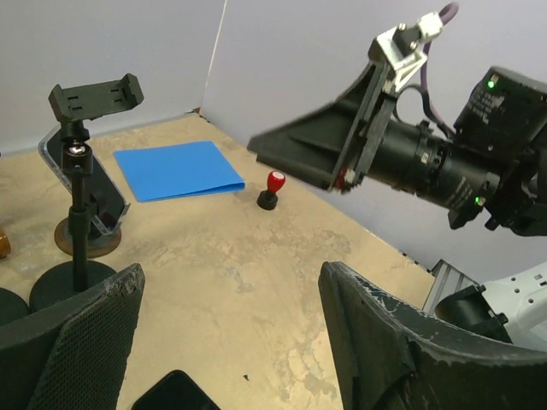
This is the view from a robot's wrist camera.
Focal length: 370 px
[request] Measure how far the point at column 311, row 103 and the point at column 365, row 135 are from each other. In centimeters, please.
[reply] 58.0 cm
[request] Taking the point at column 466, row 351 as the closer one, how much farther is the point at column 220, row 218? In centimeters, please.
[reply] 60.8 cm
[request] checking depth order, the point at column 159, row 285 or the point at column 311, row 103 nearer the camera?
[reply] the point at column 159, row 285
[request] What depth would a depth sensor at the camera report for the point at column 365, row 135? In centimeters, please.
[reply] 29.5 cm
